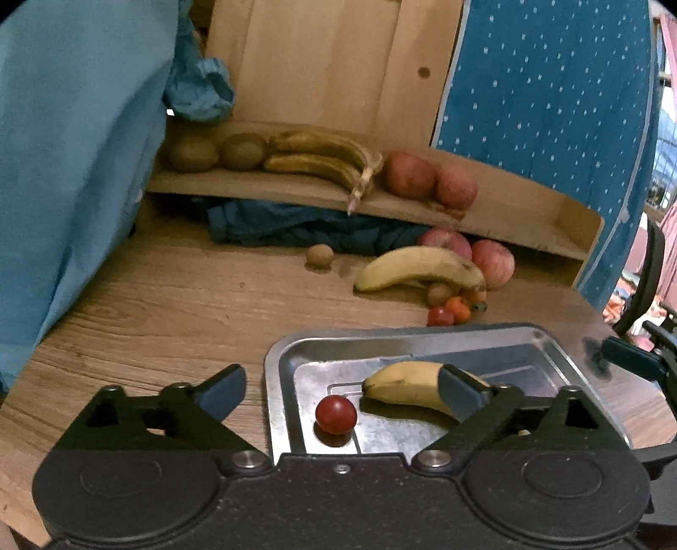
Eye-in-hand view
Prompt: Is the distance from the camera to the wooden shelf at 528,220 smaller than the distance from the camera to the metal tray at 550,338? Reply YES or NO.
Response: NO

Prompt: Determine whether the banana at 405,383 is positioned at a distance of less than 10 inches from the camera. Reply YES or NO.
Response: YES

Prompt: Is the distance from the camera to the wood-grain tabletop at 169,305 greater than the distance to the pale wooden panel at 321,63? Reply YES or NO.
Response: NO

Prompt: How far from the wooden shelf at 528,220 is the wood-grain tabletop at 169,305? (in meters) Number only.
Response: 0.529

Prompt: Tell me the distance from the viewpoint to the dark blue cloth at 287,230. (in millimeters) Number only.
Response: 358

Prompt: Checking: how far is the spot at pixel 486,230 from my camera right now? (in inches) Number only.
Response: 15.1

